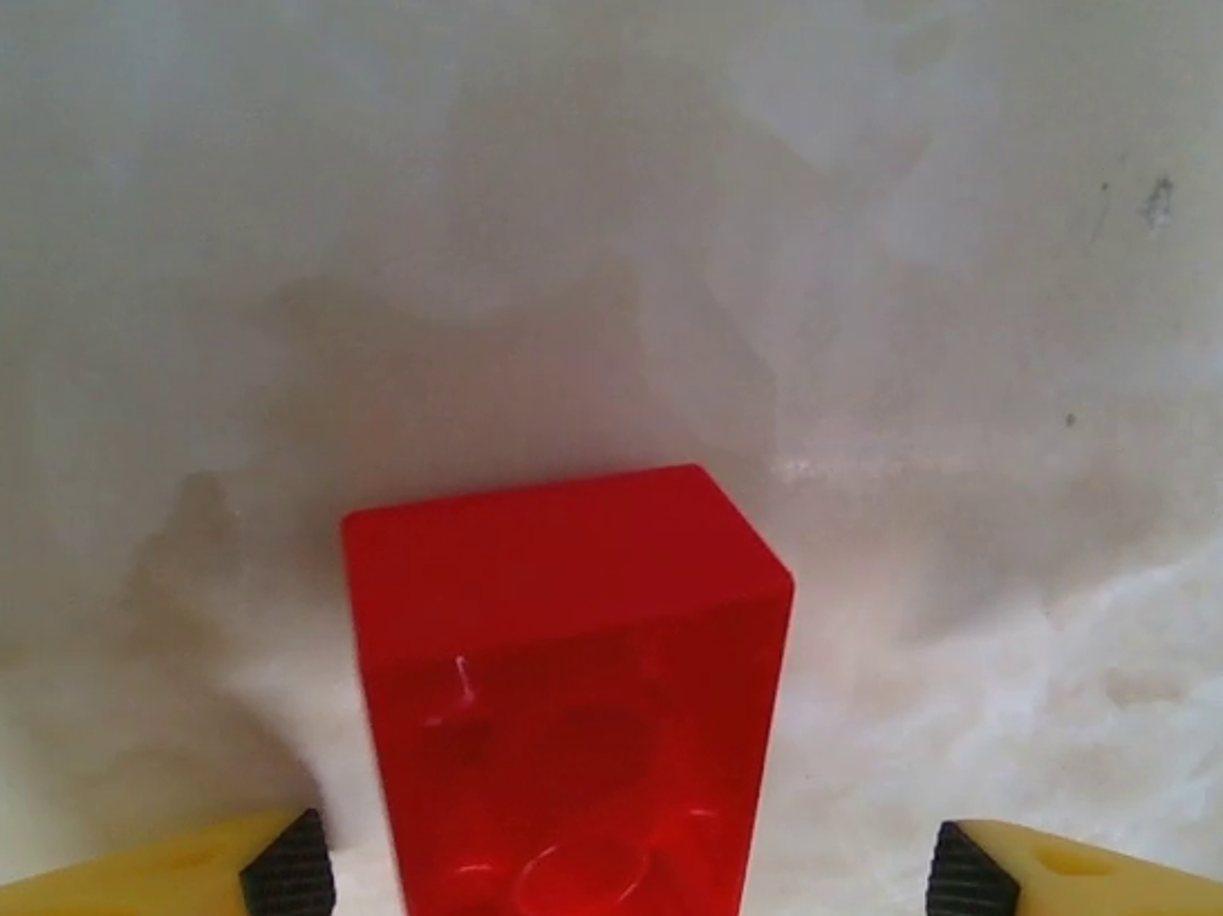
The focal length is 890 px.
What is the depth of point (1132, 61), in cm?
7.6
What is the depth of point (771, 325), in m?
0.08
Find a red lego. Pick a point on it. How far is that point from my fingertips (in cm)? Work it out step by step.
Where the fingertips would meet: at (631, 857), depth: about 9.4 cm
Red lego: at (567, 751), depth: about 6.8 cm
Ahead = object depth - fingertip depth = 6.8 - 9.4 = -2.6 cm
Right of the fingertips: about -0.5 cm
Down from the fingertips: about -1.8 cm
Total distance = sqrt(ahead^2 + right^2 + down^2) = sqrt((-2.6)^2 + (-0.5)^2 + (-1.8)^2) = 3.2 cm
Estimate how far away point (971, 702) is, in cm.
12.2
